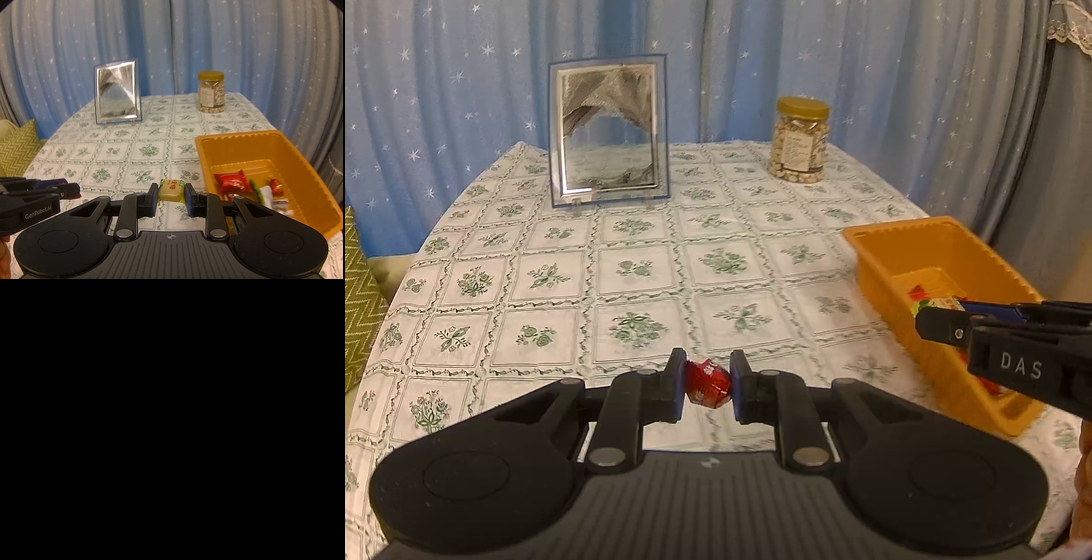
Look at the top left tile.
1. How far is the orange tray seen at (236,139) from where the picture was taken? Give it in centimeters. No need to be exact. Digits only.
32
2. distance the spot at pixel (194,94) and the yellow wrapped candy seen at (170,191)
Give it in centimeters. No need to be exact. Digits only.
66
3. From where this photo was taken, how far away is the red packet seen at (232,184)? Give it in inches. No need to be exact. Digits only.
10
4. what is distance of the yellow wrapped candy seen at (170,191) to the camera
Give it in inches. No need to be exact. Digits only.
5
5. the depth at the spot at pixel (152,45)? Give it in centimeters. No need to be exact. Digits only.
62
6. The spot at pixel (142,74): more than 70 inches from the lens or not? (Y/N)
N
